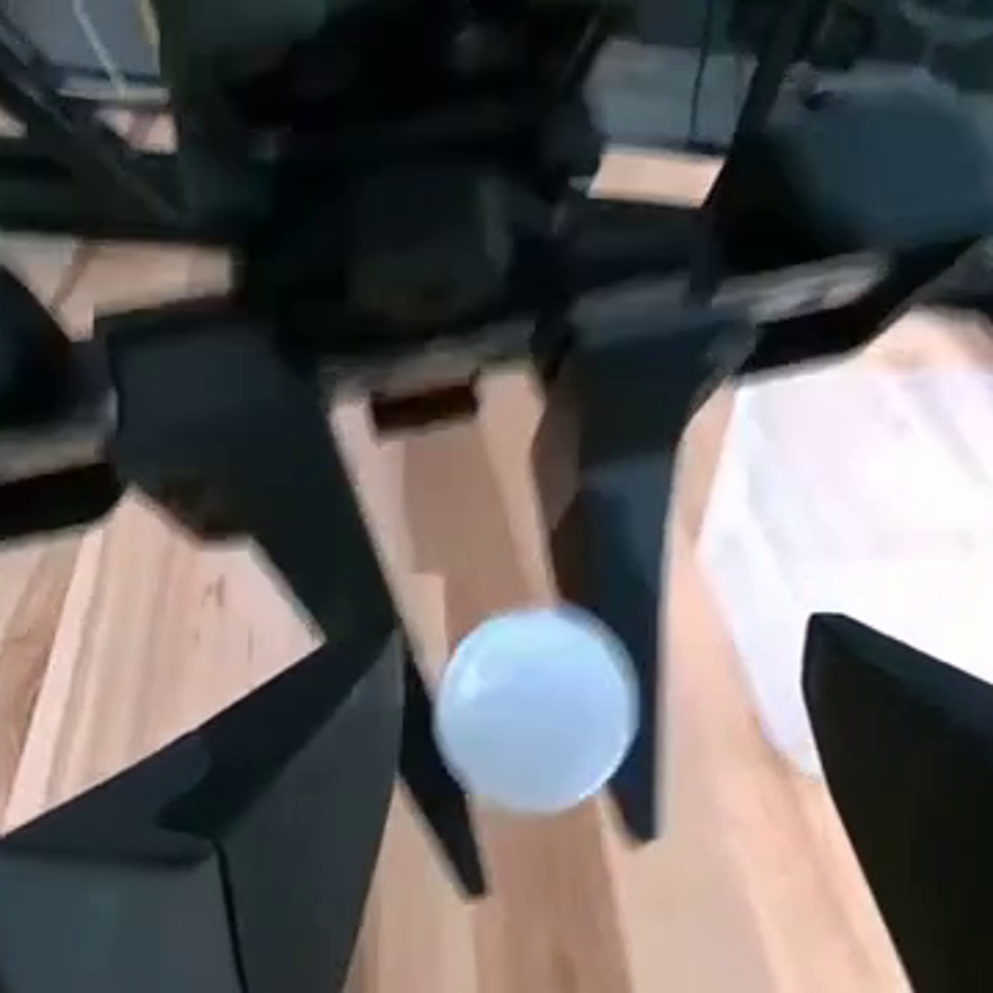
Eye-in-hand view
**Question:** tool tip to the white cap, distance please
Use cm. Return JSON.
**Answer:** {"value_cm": 2.0}

